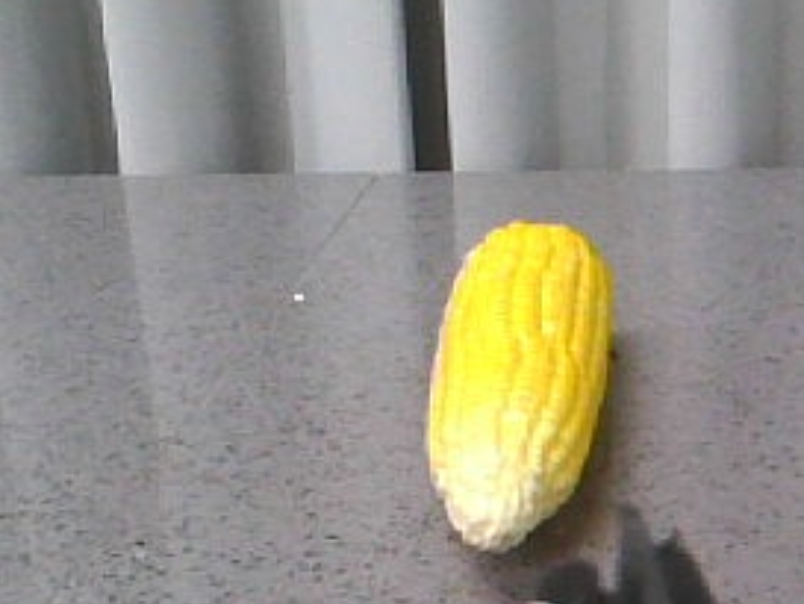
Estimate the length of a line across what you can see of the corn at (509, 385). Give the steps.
Actual size ~ 4.5 cm
Edges: (434, 378), (601, 395)
Size in the image = sqrt((601 - 434)**2 + (395 - 378)**2) = 168 px
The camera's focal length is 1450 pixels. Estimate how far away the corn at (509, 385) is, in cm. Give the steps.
Distance from the camera = focal length * actual size / size in the image = 1450 * 4.5 / 168 = 38.8 cm
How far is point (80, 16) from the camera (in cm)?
77.1
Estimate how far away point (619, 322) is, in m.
0.528
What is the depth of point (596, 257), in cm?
46.7
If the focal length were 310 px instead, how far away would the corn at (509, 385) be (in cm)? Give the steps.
Distance from the camera = focal length * actual size / size in the image = 310 * 4.5 / 168 = 8.3 cm
